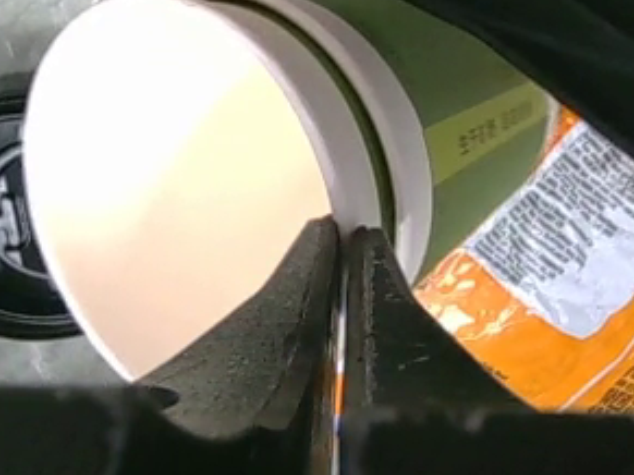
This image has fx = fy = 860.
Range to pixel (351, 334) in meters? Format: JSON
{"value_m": 0.101}

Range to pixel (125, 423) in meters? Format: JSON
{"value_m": 0.037}

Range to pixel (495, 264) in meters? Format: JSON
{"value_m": 0.319}

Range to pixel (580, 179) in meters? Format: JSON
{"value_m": 0.291}

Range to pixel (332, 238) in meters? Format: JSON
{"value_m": 0.135}

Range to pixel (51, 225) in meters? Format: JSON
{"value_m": 0.181}

